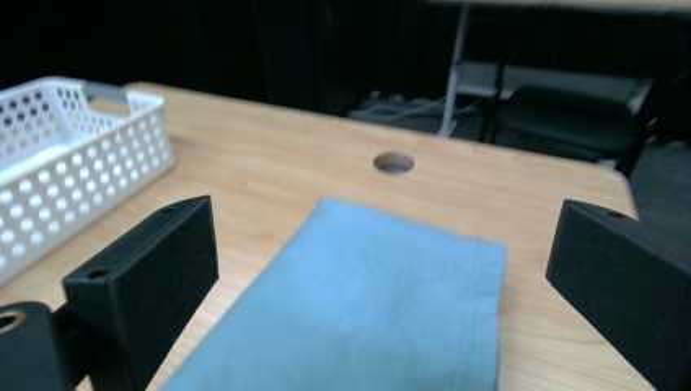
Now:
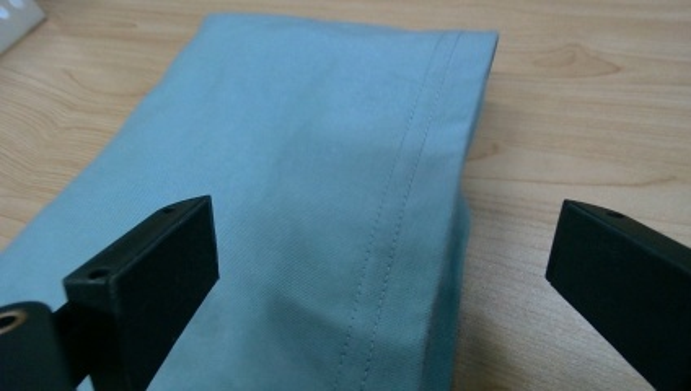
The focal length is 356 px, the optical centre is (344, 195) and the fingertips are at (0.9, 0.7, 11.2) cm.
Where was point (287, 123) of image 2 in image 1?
[396, 283]
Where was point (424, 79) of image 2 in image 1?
[472, 269]
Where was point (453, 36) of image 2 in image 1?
[484, 245]
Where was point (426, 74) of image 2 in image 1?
[473, 266]
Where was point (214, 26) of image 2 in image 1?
[329, 207]
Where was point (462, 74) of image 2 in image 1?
[491, 269]
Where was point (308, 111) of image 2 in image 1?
[409, 279]
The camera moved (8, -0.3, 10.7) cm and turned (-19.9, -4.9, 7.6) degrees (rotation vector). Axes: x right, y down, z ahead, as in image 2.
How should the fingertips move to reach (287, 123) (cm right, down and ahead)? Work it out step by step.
Match in image 1: (396, 283)
Lens distortion: small
Without the rotation = (396, 283) rotated by (19.9, 4.9, -7.6) degrees = (429, 149)
Shift in x = 429 - 287 = 142 px
Pixels from centre = 429 - 344 = 85 px
Depth = (focal length * move right - pixels from centre * move ahead) / shift = (356 * 8 - 85 * 10.7) / 142 = (2848 - 909.5) / 142 = 1938.5 / 142 = 13.7 cm
Right of the camera = (x - centre x) * depth / focal length = (287 - 344) * 13.7 / 356 = -2.2 cm
Down from the camera = (y - centre y) * depth / focal length = (123 - 195) * 13.7 / 356 = -2.8 cm
From the fingertips = (right, down, depth) - fingertips = (-2.2, -2.8, 13.7) - (0.9, 0.7, 11.2) = (-3.1, -3.5, 2.5) cm
Would closing now pinch that exact spot? no
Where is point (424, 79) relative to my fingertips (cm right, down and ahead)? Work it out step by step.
Match in image 1: (472, 269)
Lens distortion: small
Without the rotation = (472, 269) rotated by (19.9, 4.9, -7.6) degrees = (508, 124)
Shift in x = 508 - 424 = 84 px
Pixels from centre = 508 - 344 = 164 px
Depth = (focal length * move right - pixels from centre * move ahead) / shift = (356 * 8 - 164 * 10.7) / 84 = (2848 - 1754.8) / 84 = 1093.2 / 84 = 13.0 cm
Right of the camera = (x - centre x) * depth / focal length = (424 - 344) * 13.0 / 356 = 2.9 cm
Down from the camera = (y - centre y) * depth / focal length = (79 - 195) * 13.0 / 356 = -4.2 cm
From the fingertips = (right, down, depth) - fingertips = (2.9, -4.2, 13.0) - (0.9, 0.7, 11.2) = (2.0, -4.9, 1.8) cm
Would closing now pinch that exact spot? no
